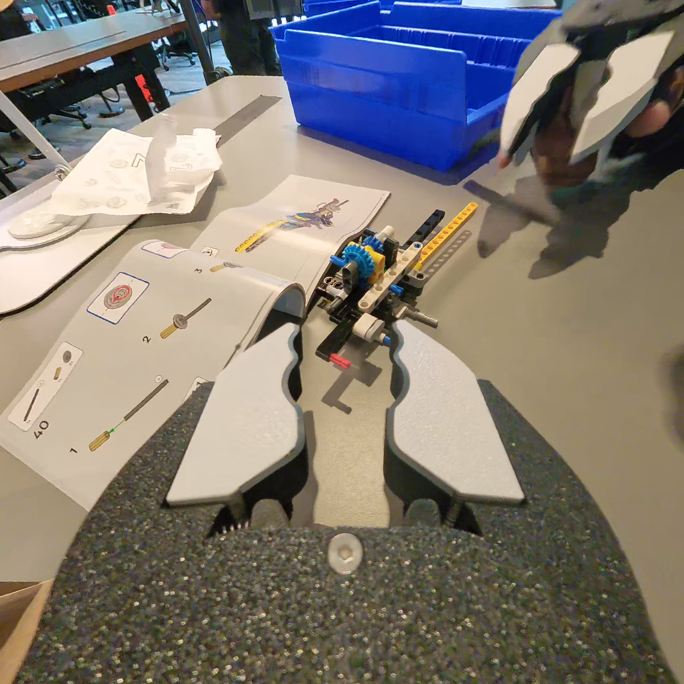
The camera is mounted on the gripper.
distant one of point x=64, y=237, point x=253, y=125	point x=253, y=125
range to point x=546, y=55	0.217 meters
extra depth of point x=671, y=558 over point x=287, y=358	0.025 meters
point x=493, y=96 z distance from camera	0.420 meters
depth at point x=110, y=56	1.552 meters
